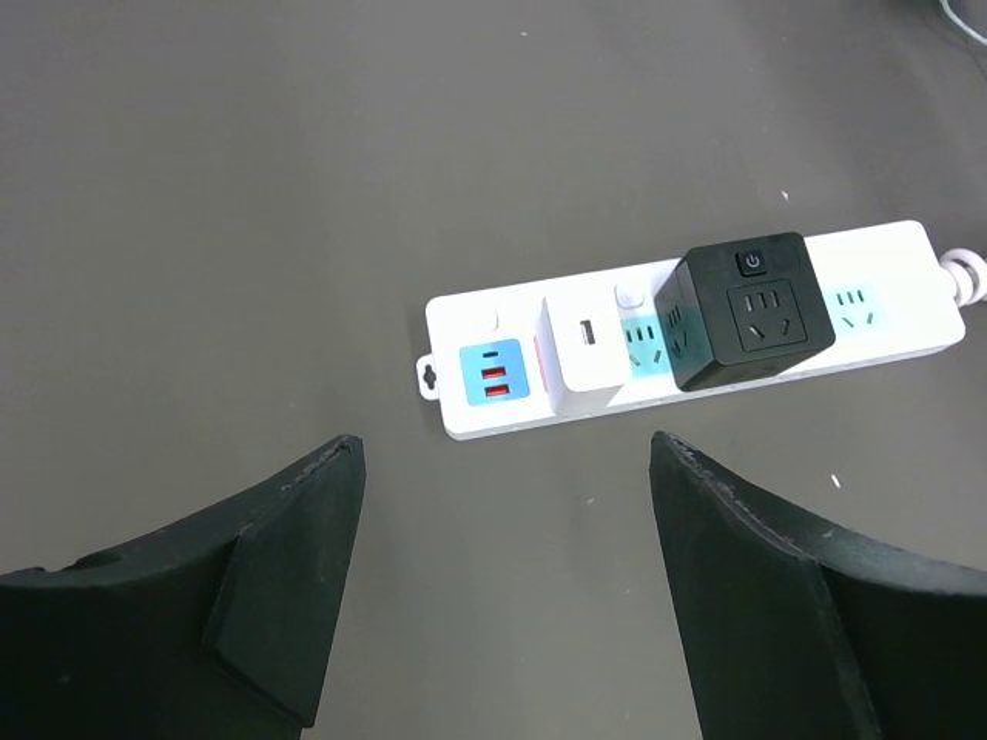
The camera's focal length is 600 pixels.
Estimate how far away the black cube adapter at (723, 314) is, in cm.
28.5
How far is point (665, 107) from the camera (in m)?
0.413
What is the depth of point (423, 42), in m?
0.427
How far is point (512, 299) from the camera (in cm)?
34.1
